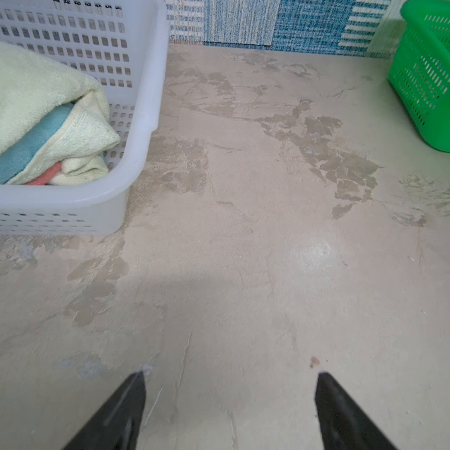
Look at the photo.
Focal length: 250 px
If the camera swivels sideways, in which direction, left or right, is the teal towel located at (8, 164) lost before it is ever centred?
Right
From the middle of the image, which direction, right or left, should a sideways sweep go so that it reaches the border having never met the teal towel located at (8, 164)?
Right
